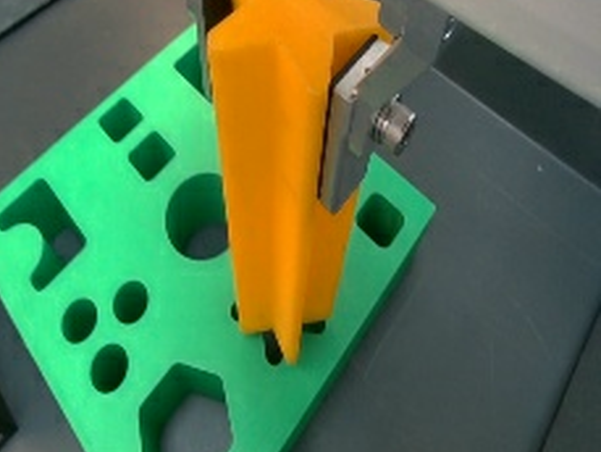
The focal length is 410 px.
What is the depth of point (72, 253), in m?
0.32
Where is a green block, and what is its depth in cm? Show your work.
Pixel: (87, 250)
Edges: (13, 184), (321, 394)
Apparent span = sqrt((321 - 13)**2 + (394 - 184)**2) = 373 px
Actual span ~ 23.8 cm
Depth = focal length * actual span / apparent span = 410 * 23.8 / 373 = 26.2 cm
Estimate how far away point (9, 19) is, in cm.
43.5
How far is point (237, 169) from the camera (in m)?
0.15
